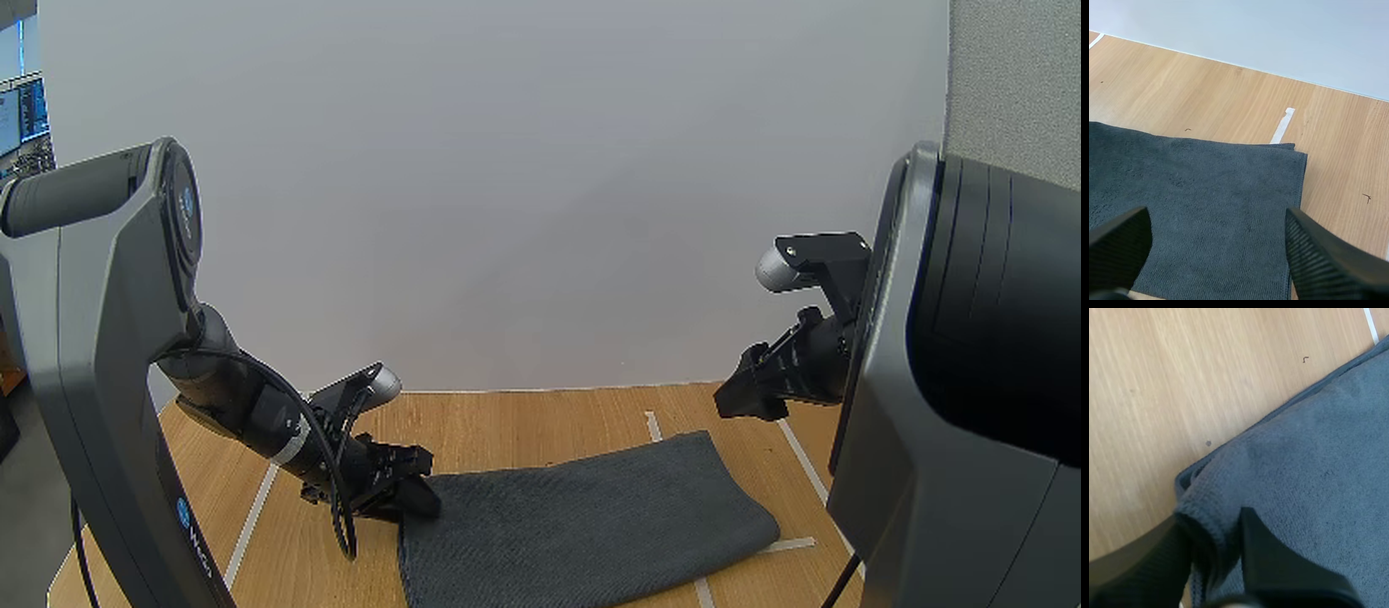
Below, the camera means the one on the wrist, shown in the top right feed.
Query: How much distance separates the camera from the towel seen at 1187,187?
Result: 0.303 metres, roughly.
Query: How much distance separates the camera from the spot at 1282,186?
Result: 0.281 metres, roughly.
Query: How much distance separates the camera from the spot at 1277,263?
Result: 0.244 metres, roughly.
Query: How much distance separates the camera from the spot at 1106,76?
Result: 0.455 metres, roughly.
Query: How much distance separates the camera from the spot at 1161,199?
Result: 0.301 metres, roughly.
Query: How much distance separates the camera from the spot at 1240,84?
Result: 0.396 metres, roughly.
